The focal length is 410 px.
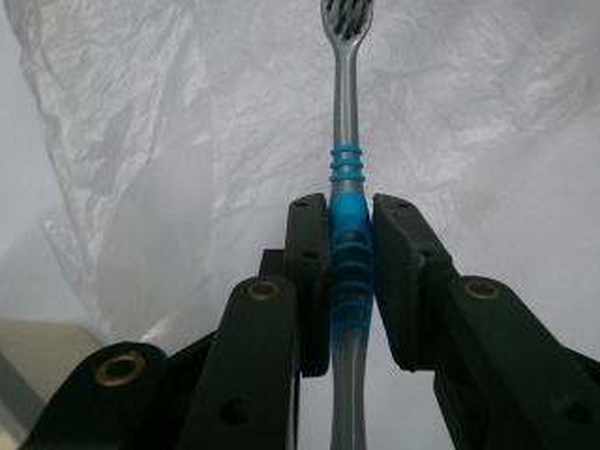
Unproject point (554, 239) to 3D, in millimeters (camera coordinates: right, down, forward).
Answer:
(126, 7, 195)

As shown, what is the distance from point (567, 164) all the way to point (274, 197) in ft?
0.504

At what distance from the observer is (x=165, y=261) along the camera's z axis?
229mm

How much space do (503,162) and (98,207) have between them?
8.96 inches

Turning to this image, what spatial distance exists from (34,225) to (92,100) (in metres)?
0.084

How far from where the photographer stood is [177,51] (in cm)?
25.6

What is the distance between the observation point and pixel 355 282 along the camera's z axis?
100 millimetres

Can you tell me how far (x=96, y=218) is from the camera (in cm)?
24.2

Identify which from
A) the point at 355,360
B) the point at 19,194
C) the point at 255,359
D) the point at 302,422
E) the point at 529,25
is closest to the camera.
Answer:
the point at 255,359

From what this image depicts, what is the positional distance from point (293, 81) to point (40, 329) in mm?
183

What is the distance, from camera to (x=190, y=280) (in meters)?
0.224

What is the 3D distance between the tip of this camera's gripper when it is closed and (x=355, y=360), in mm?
34

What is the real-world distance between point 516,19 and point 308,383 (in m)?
0.227

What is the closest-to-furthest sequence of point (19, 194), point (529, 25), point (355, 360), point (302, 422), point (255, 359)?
1. point (255, 359)
2. point (355, 360)
3. point (302, 422)
4. point (529, 25)
5. point (19, 194)

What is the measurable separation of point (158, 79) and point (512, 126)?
208 millimetres

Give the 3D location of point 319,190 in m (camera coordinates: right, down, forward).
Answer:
(0.011, -0.019, 0.221)

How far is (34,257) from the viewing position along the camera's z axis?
0.799 ft

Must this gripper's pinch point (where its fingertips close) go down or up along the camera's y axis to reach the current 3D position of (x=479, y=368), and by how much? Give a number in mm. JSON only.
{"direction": "down", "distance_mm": 19}

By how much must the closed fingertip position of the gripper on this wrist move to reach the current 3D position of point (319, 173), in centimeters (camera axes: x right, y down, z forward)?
(-0.5, -3.0, 11.2)

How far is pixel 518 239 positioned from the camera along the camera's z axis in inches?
7.78

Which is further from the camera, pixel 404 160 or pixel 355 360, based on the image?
pixel 404 160

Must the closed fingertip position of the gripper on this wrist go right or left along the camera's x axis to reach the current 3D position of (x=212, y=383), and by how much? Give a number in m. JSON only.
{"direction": "left", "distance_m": 0.027}

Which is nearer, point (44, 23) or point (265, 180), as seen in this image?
point (265, 180)

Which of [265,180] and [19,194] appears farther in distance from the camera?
[19,194]

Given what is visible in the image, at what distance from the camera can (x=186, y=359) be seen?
70 millimetres

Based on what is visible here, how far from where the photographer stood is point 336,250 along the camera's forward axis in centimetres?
10.4

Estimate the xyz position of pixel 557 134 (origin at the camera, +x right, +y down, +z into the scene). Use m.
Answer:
(0.135, -0.048, 0.204)
